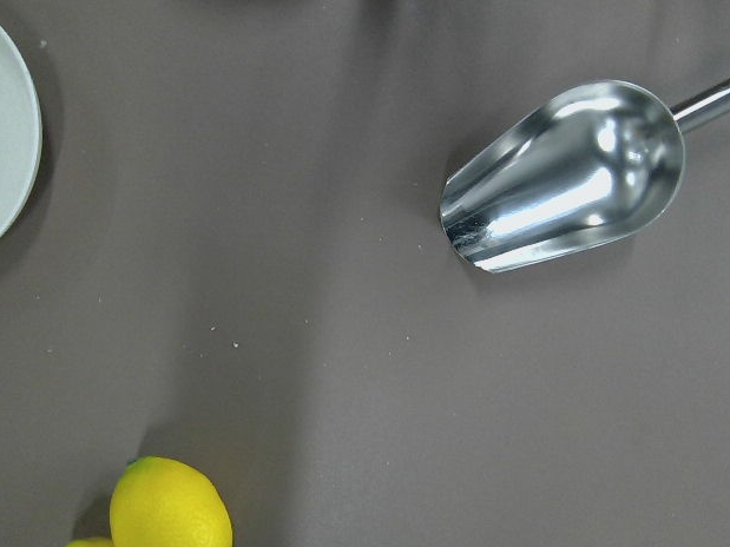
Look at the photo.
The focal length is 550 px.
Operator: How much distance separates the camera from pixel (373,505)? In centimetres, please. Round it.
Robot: 37 centimetres
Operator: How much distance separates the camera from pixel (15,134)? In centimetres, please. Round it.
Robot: 37 centimetres
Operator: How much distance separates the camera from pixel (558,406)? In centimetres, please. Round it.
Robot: 37 centimetres
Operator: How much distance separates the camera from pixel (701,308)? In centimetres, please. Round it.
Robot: 37 centimetres
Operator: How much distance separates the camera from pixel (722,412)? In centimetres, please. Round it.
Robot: 37 centimetres
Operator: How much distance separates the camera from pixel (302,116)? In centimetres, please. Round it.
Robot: 37 centimetres
